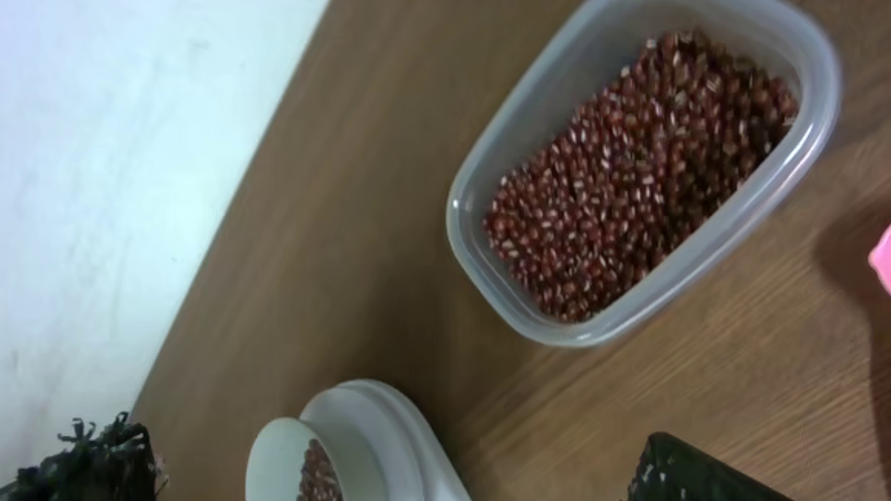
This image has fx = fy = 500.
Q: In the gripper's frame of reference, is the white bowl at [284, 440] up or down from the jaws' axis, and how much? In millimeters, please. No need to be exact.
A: down by 203mm
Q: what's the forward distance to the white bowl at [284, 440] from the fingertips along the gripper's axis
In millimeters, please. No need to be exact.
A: approximately 219mm
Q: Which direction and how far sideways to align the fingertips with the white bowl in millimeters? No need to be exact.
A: left by 90mm
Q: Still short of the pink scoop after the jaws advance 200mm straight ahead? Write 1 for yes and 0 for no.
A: 0
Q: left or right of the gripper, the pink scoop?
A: right
